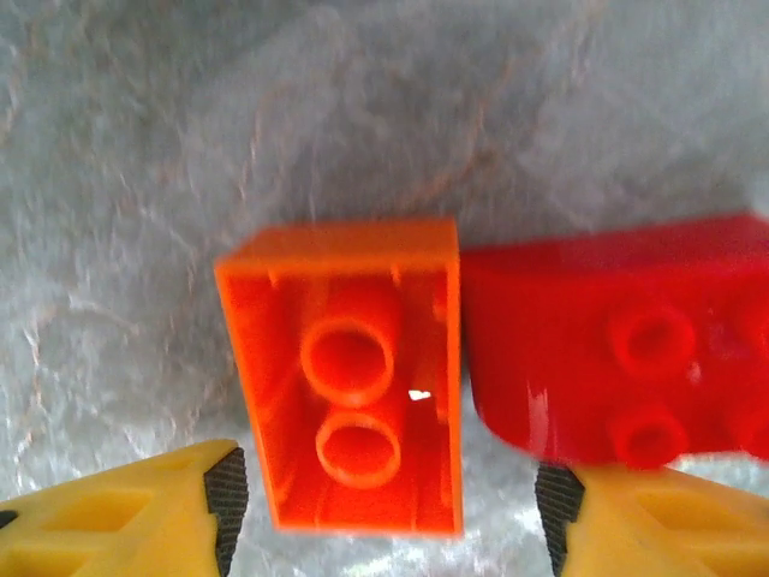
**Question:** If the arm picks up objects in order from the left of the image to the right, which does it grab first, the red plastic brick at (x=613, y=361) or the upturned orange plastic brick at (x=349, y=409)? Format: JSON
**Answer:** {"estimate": "the upturned orange plastic brick"}

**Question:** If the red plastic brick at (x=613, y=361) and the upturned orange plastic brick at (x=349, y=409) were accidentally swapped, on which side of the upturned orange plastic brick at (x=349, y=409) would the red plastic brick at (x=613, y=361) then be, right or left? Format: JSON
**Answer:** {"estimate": "left"}

